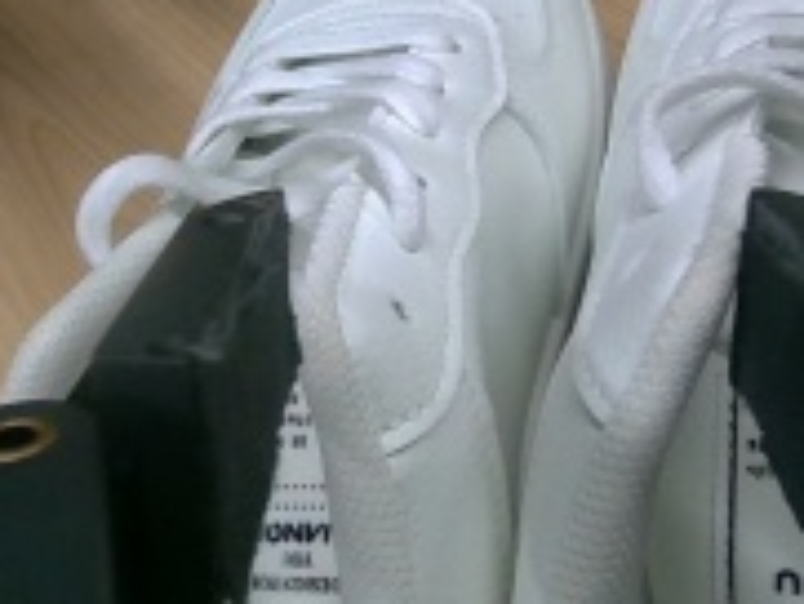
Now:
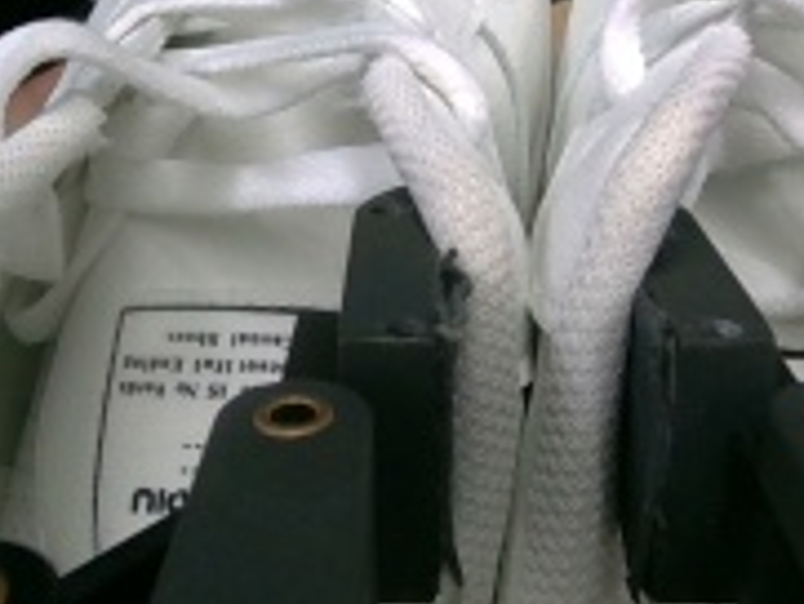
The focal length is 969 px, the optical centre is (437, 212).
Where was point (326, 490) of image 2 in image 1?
on the gripper
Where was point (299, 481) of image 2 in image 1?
on the gripper
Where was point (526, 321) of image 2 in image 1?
moved
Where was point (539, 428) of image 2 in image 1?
moved
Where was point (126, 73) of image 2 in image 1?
moved
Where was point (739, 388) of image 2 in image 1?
on the gripper
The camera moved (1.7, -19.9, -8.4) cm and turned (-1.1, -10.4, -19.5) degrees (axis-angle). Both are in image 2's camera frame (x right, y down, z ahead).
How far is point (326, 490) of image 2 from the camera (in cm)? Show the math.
In image 1: it moves with the camera, so can't triangulate
Estimated depth ≈ 6.4 cm
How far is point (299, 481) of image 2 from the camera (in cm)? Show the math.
In image 1: it moves with the camera, so can't triangulate
Estimated depth ≈ 6.5 cm
